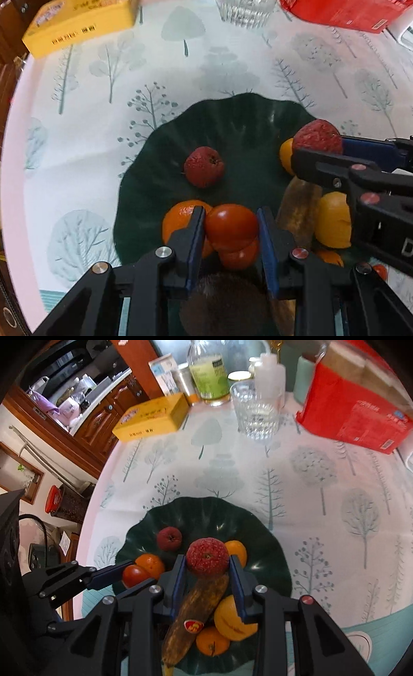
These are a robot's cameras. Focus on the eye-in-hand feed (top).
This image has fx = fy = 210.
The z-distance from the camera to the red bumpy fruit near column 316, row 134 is 11.3 centimetres.
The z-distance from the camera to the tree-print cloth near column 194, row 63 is 22.5 centimetres.
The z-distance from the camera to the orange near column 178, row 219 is 14.5 centimetres.
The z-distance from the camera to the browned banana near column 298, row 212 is 14.1 centimetres.
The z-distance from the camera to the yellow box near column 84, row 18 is 19.7 centimetres.
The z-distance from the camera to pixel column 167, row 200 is 17.5 centimetres.
